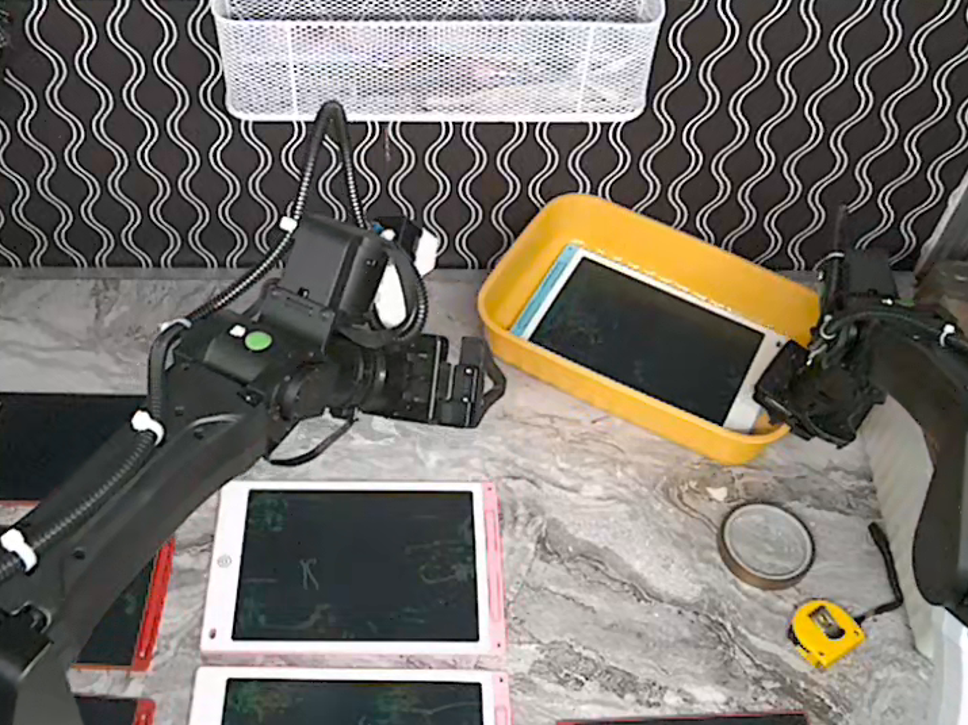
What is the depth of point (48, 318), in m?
1.186
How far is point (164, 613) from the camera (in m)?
0.952
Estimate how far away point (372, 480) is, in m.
1.045
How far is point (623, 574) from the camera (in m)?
0.976
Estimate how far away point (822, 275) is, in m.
0.917
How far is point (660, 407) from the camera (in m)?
1.017
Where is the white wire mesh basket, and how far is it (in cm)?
(314, 34), 129.8 cm
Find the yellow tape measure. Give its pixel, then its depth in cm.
(823, 632), 91.8 cm
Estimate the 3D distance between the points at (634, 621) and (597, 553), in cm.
7.6
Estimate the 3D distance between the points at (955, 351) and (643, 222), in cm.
50.0
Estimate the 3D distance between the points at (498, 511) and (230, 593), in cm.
27.4
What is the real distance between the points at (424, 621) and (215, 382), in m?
0.448
